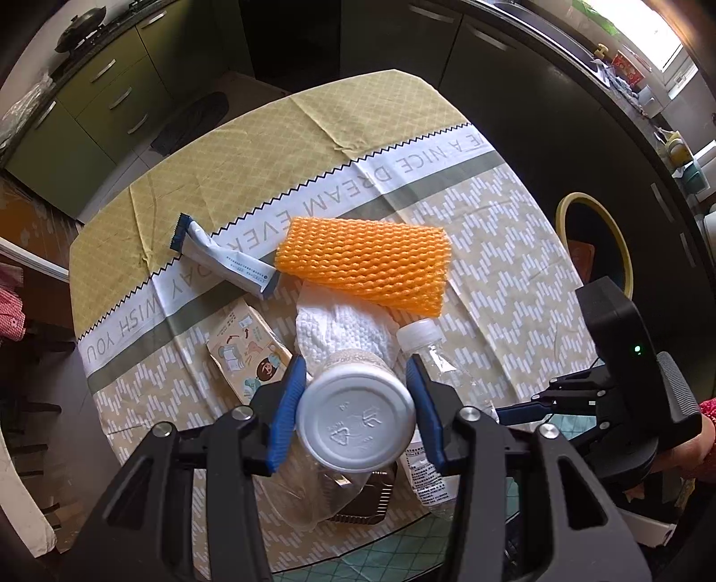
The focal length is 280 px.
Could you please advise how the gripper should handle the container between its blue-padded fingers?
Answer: Please hold it firmly but gently around its sides, so that it neither slips nor gets crushed.
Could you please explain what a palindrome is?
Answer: A palindrome is a word or phrase that reads the same forwards and backwards, such as "level".
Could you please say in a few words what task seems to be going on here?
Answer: Picking up items from a table.
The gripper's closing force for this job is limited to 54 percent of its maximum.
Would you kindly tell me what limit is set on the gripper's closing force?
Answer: The closing force is limited to 54 percent of its maximum.
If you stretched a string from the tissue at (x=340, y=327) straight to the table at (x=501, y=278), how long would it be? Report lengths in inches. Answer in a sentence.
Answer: The vector from the tissue at (x=340, y=327) to the table at (x=501, y=278) has a length of 6.8in.
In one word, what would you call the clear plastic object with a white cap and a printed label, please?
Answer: Bottle
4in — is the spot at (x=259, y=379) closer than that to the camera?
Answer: no
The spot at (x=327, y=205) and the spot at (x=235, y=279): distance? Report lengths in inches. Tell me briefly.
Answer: Straight-line distance, the spot at (x=327, y=205) to the spot at (x=235, y=279): 4.4in.
